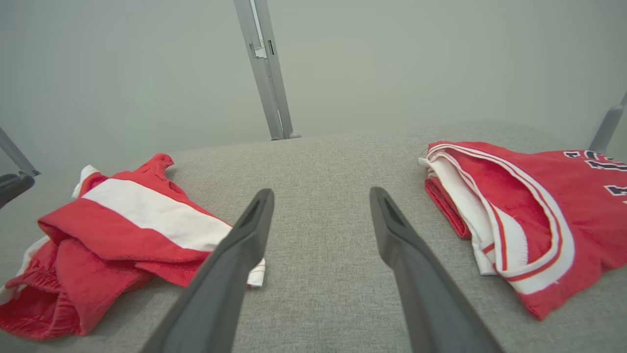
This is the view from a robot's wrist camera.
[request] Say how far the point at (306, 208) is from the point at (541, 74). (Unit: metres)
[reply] about 0.693 metres
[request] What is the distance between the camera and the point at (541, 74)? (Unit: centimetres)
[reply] about 56.0 centimetres
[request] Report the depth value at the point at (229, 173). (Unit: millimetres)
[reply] about 324 millimetres
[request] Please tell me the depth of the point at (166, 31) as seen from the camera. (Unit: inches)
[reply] about 22.2 inches
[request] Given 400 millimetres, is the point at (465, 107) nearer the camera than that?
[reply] nope
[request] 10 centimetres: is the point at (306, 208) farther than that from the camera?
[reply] yep
